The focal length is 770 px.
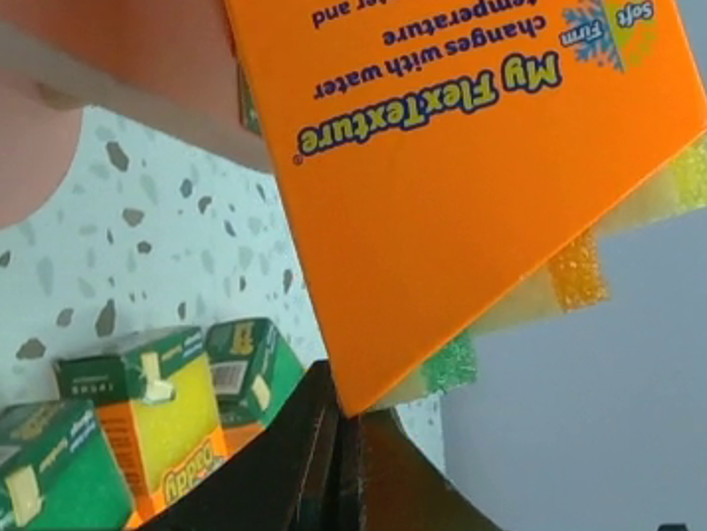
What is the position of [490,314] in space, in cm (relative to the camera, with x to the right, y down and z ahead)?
(2.1, 0.7, 11.6)

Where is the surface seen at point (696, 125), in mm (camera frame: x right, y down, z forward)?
(50, -20, 109)

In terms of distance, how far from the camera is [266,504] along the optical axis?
0.270 ft

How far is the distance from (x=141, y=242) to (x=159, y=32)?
30.4cm

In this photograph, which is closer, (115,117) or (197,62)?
(197,62)

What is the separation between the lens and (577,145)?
110mm

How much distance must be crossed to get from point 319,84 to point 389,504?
0.062 meters

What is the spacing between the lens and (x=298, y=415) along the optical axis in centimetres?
11.2

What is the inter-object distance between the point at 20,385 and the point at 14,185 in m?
0.099

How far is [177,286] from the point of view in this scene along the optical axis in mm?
516

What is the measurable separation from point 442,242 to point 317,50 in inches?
1.35

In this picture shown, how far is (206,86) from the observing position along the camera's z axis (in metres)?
0.216

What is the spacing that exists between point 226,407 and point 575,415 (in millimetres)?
602

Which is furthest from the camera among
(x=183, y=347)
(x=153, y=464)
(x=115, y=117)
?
(x=115, y=117)

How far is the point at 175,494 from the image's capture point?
40.9 centimetres

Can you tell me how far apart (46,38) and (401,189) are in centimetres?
9.3

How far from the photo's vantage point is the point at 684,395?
912mm

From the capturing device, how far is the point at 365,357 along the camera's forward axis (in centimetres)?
11.2

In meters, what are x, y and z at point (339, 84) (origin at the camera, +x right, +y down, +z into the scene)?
(-0.002, -0.027, 0.115)

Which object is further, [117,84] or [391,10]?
[117,84]

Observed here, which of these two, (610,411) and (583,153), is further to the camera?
(610,411)

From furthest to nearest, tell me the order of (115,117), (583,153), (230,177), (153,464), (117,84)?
1. (230,177)
2. (115,117)
3. (153,464)
4. (117,84)
5. (583,153)

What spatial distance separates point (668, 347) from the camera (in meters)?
0.927
